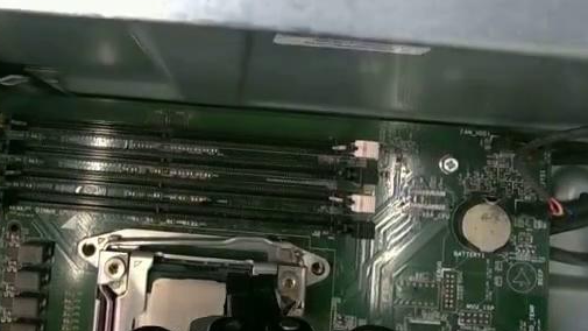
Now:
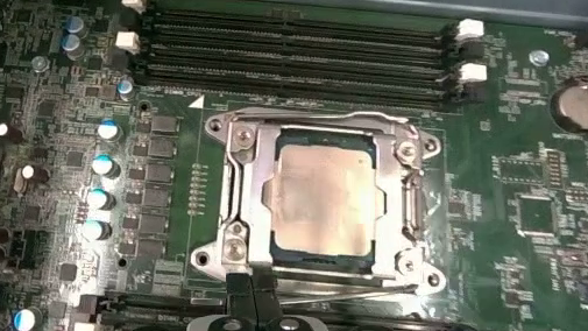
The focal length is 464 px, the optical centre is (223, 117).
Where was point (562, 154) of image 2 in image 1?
[460, 274]
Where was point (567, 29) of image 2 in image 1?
[486, 128]
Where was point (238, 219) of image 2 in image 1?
out of view
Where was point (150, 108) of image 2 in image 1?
[21, 230]
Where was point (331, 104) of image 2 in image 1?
[214, 222]
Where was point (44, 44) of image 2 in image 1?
out of view
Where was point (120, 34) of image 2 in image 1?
out of view
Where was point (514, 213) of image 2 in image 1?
out of view
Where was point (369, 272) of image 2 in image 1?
out of view
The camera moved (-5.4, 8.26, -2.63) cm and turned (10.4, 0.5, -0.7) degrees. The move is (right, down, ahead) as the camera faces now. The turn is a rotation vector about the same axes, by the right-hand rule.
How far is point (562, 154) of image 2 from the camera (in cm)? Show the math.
In image 1: (460, 274)
Lens distortion: too large to triangulate
Depth ≈ 20.1 cm
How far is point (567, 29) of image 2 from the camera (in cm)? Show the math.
In image 1: (486, 128)
Lens distortion: too large to triangulate
Depth ≈ 21.6 cm
